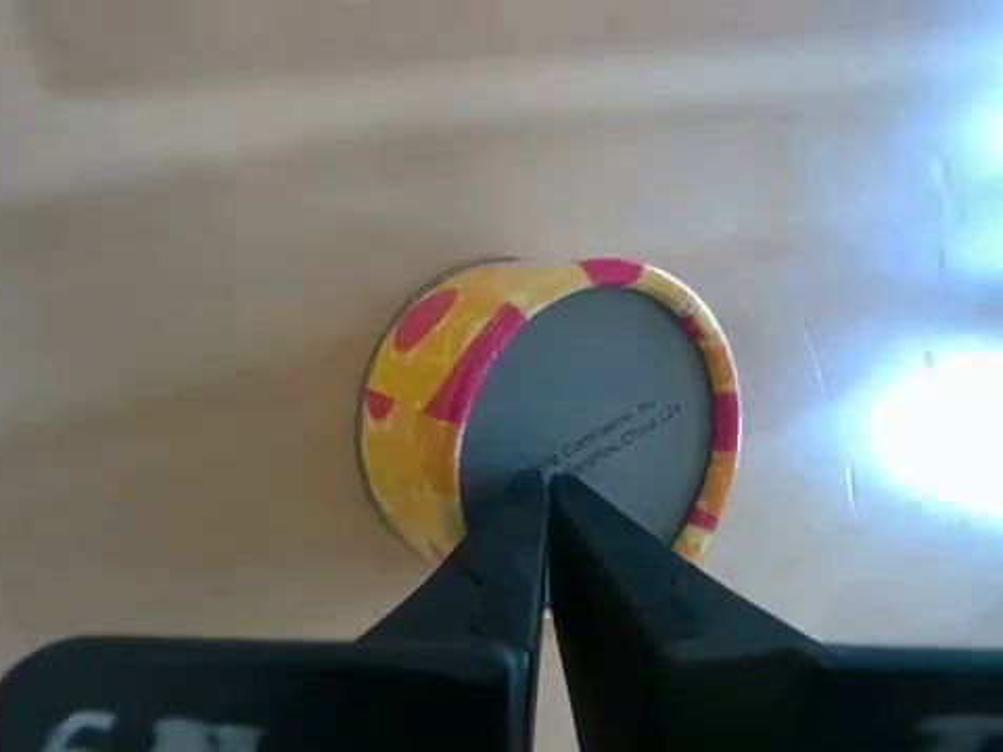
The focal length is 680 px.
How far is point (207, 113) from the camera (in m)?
0.095
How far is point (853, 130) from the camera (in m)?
0.153
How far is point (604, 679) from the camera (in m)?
0.071
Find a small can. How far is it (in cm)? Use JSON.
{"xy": [550, 366], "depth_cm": 10.8}
